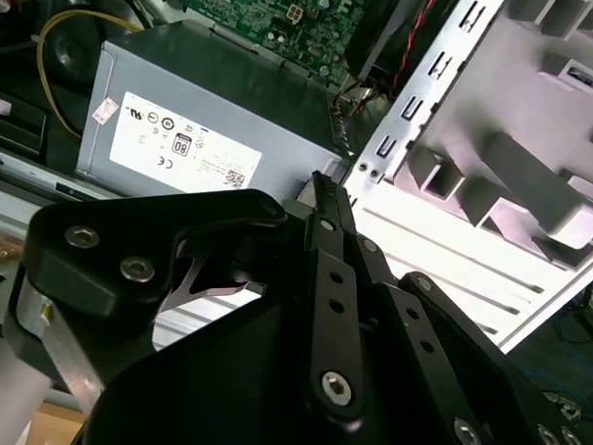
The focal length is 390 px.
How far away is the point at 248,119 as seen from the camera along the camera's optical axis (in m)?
0.20

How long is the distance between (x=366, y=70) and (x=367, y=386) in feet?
0.52

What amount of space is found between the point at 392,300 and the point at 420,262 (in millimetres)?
370

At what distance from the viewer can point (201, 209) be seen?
101 mm

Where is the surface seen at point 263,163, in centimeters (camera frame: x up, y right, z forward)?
(3.3, -1.9, 21.7)

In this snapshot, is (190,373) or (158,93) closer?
(190,373)

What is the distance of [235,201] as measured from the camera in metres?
0.11

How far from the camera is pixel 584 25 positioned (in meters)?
0.30

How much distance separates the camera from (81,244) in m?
0.07

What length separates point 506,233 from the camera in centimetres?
41.3

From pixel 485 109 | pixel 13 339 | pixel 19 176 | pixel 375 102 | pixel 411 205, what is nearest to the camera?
pixel 13 339

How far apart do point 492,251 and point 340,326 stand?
0.41 meters

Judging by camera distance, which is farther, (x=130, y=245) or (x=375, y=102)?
(x=375, y=102)

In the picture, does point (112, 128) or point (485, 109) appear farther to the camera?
point (485, 109)

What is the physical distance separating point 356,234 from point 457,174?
25.2cm

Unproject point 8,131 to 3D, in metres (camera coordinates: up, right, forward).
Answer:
(0.051, -0.161, 0.213)

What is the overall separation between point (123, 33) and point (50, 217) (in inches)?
12.07

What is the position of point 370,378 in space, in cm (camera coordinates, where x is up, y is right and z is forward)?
(-3.2, 1.5, 7.8)

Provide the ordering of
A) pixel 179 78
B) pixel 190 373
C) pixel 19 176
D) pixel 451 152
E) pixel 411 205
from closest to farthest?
1. pixel 190 373
2. pixel 179 78
3. pixel 19 176
4. pixel 451 152
5. pixel 411 205

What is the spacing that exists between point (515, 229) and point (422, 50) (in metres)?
0.30

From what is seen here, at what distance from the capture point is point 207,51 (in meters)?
0.26

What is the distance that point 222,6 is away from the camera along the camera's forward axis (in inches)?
11.87

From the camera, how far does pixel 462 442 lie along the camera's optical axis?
2.43 inches
